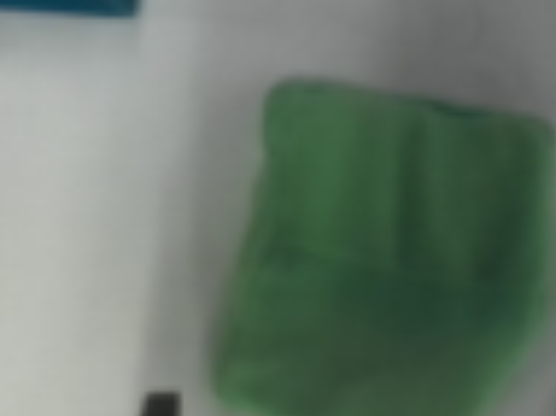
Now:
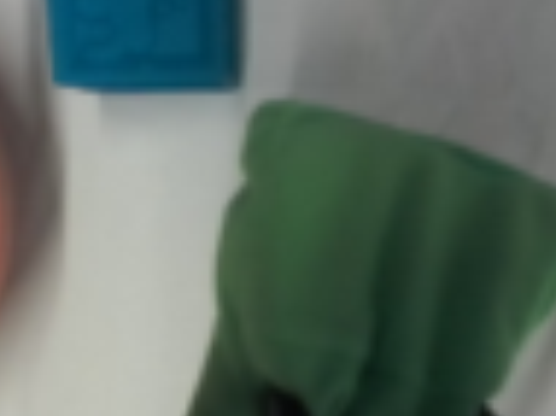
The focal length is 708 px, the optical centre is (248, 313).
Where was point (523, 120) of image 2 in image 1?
[493, 86]
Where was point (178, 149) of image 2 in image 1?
[45, 86]
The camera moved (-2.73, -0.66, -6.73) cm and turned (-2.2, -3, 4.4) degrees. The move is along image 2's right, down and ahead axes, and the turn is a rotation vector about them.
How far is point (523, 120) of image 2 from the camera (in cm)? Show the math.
In image 1: (493, 86)
Lens distortion: small
With the camera's turn undone = (493, 86) rotated by (2.2, 3, -4.4) degrees = (519, 31)
Parallax in y = 31 - 120 = -89 px
Pixels from centre = 31 - 313 = -282 px
Depth = (focal length * move down - pixels from centre * move ahead) / parallax = (708 * (-0.66) - (-282) * (-6.73)) / (-89) = (-467.28 - 1897.86) / (-89) = -2365.14 / (-89) = 26.6 cm
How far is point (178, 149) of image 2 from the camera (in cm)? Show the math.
In image 1: (45, 86)
Lens distortion: small
With the camera's turn undone = (45, 86) rotated by (2.2, 3, -4.4) degrees = (65, 74)
Parallax in x = 65 - 178 = -113 px
Pixels from centre = 65 - 248 = -183 px
Depth = (focal length * move right - pixels from centre * move ahead) / parallax = (708 * (-2.73) - (-183) * (-6.73)) / (-113) = (-1932.84 - 1231.59) / (-113) = -3164.43 / (-113) = 28.0 cm
